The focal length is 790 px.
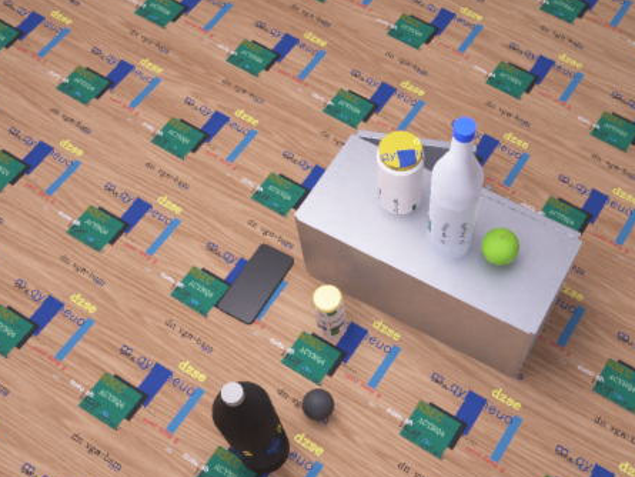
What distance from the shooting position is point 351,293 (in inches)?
58.79

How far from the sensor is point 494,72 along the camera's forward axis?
174.8 centimetres

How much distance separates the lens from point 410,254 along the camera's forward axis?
130.5 cm

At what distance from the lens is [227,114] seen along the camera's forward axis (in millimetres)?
1742

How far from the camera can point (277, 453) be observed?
1293 mm

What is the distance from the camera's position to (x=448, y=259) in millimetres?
1295

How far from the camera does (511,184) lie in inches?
63.06

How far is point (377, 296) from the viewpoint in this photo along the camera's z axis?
1.44 meters

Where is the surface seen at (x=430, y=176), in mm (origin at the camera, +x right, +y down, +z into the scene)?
(197, -108, 1377)

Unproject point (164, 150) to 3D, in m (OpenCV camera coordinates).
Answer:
(-0.310, -0.179, 1.708)

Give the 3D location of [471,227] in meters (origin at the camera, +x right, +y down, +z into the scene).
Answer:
(0.243, -0.018, 1.232)

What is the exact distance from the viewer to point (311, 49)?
5.954 feet
